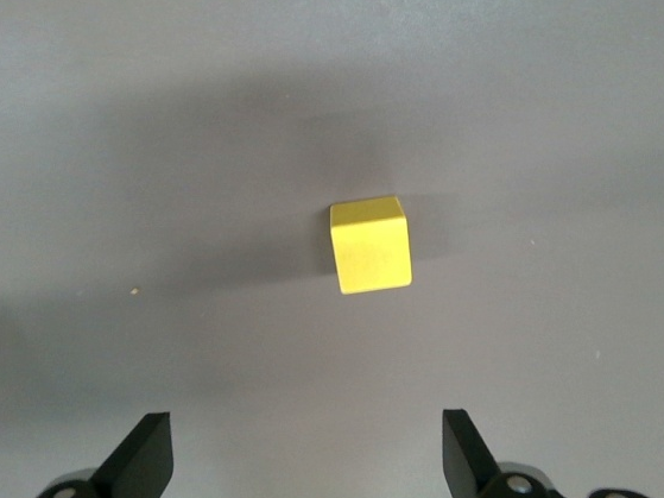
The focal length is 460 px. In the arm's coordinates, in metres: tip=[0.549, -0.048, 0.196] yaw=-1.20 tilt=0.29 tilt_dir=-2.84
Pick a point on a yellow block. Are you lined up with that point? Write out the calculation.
Yellow block: pixel (367, 228)
Spot straight below the gripper: (325, 226)
Error right in the picture ≈ 0.030 m
Error up in the picture ≈ 0.015 m
Picture right, in the arm's axes = (cos(yaw), sin(yaw)) = (cos(-1.20), sin(-1.20)) = (0.362, -0.932)
Picture up, in the arm's axes = (-sin(yaw), cos(yaw)) = (0.932, 0.362)
Move = error right · picture right + error up · picture up = 0.030 · (0.362, -0.932) + 0.015 · (0.932, 0.362) = (0.025, -0.023) m
New position = tip + move = (0.549, -0.048) + (0.025, -0.023) = (0.574, -0.071) m
Distance to move = √(0.025² + (-0.023)²) = 0.034 m
Lined up (within 0.02 m)? 0.034 ≥ 0.02, so no
